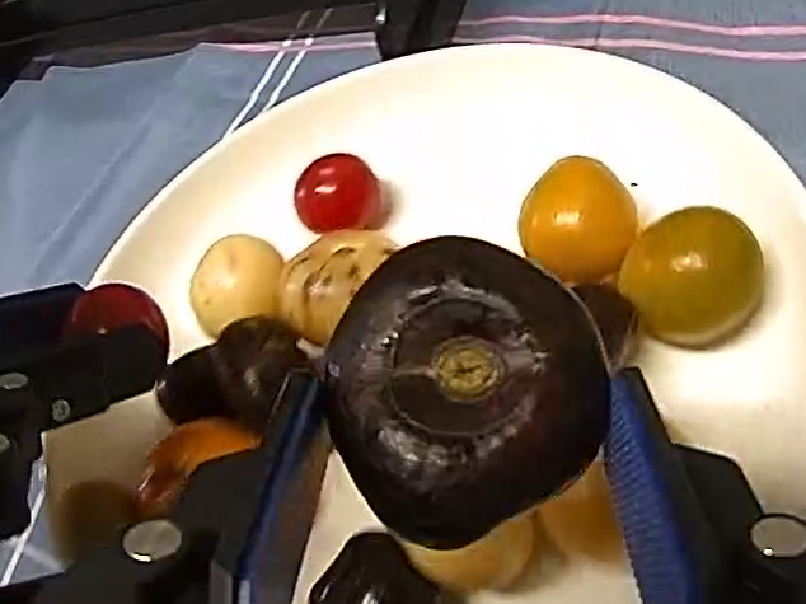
Before I do anything, I need to know how wide the mangosteen at (463, 363) is. Measure in cm. Return JSON.
=> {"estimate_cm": 4}
Please tell me whether the dark purple fruit at (370, 598) or the red tomato at (336, 191) is farther from the camera. Return JSON.
=> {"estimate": "red tomato"}
Find the distance between the white plate at (463, 127) and the mangosteen at (463, 363). Measure in cm. Return JSON.
=> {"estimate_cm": 19}
which one closer to camera, the mangosteen at (463, 363) or the white plate at (463, 127)? Return JSON.
=> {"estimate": "mangosteen"}
